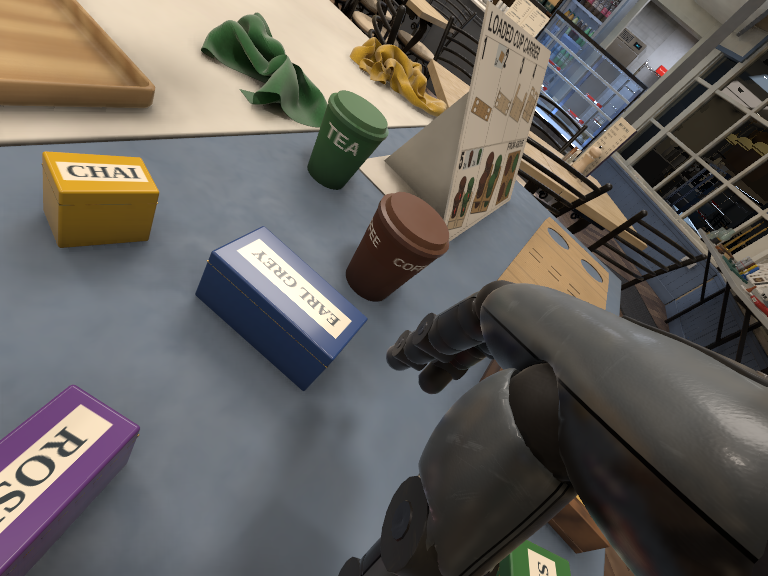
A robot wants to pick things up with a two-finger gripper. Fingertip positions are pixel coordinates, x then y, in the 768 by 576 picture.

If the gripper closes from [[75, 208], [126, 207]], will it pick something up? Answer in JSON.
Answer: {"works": false, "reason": "too_narrow"}

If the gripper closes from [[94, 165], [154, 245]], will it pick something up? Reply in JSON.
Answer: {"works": true}

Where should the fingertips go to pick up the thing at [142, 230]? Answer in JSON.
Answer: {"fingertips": [[28, 212], [161, 204]]}

